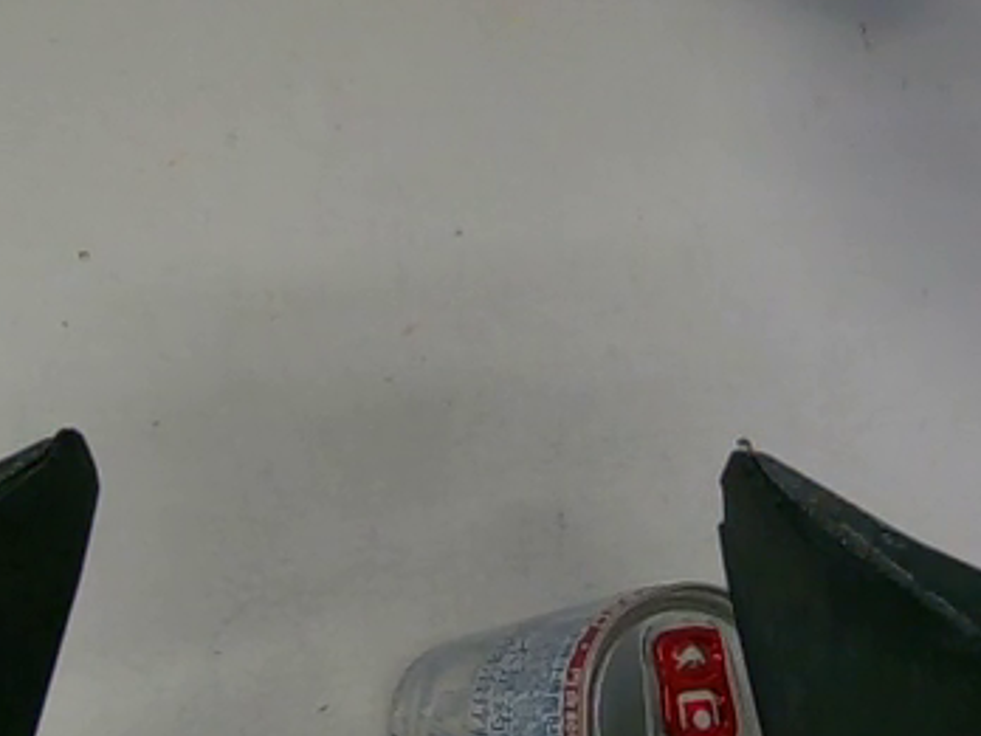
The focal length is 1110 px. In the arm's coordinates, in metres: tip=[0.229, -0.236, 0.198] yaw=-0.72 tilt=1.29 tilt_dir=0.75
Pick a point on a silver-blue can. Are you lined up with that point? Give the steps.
Silver-blue can: at (593, 726)
Where the gripper would land if it went straight down: (194, 637)
Offset right in the image ≈ 0.056 m
Offset up in the image ≈ -0.028 m
Image right, in the arm's axes = (cos(yaw), sin(yaw)) = (cos(-0.72), sin(-0.72)) = (0.752, -0.659)
Image up, in the arm's axes = (-sin(yaw), cos(yaw)) = (0.659, 0.752)
Move = offset right * image right + offset up * image up = 0.056 * (0.752, -0.659) + (-0.028) * (0.659, 0.752) = (0.024, -0.058) m
Target = tip + move = (0.229, -0.236) + (0.024, -0.058) = (0.253, -0.294) m
Length of the move = sqrt(0.024^2 + (-0.058)^2) = 0.063 m
Lined up (within 0.02 m)? 0.063 >= 0.02, so no
